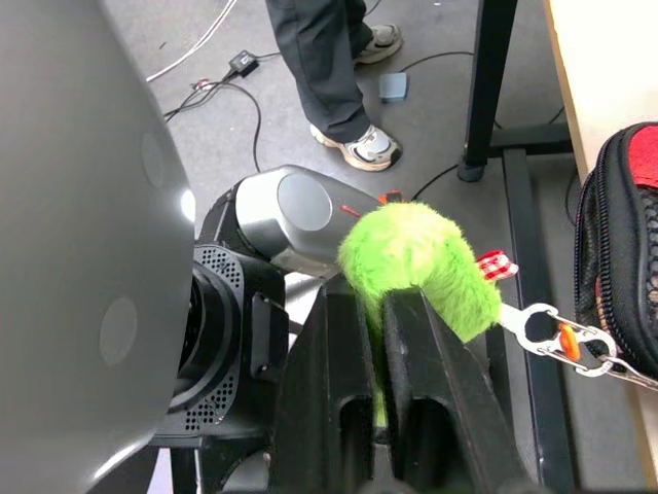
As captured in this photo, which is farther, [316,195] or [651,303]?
[316,195]

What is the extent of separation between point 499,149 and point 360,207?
2.073ft

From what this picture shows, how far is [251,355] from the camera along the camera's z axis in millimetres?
249

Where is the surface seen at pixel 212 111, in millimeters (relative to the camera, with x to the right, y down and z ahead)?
(-338, -410, 1228)

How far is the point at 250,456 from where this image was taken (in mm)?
266

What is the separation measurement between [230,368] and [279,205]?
128mm

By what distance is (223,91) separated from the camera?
1245 mm

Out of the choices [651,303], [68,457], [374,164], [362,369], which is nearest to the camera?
[362,369]

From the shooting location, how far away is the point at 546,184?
2.836 feet

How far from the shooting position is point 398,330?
0.072 metres

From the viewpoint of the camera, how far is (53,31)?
9.9 centimetres

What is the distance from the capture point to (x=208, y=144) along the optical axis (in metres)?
1.189

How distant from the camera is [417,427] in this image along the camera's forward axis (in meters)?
0.064

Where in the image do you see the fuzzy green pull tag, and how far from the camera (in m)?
(415, 263), 0.085 m

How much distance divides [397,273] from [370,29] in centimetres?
121.2

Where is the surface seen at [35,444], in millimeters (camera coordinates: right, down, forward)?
(-67, 46, 94)

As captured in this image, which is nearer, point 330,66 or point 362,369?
point 362,369

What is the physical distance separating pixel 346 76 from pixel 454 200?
0.376 metres
